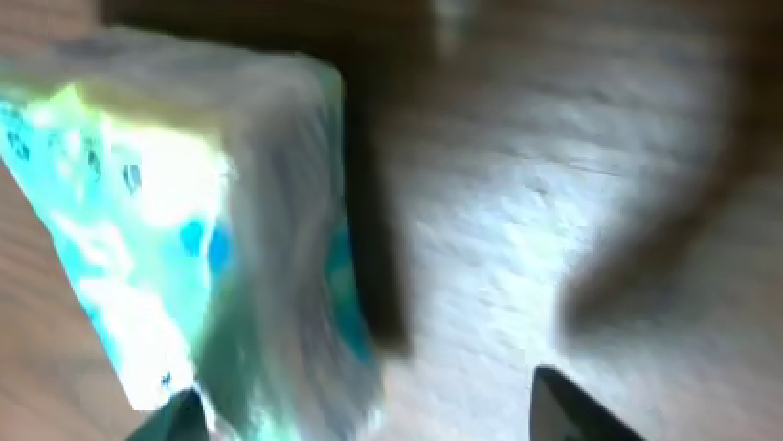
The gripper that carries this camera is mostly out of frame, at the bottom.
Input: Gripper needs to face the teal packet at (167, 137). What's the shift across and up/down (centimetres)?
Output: left 2.1 centimetres, then up 4.8 centimetres
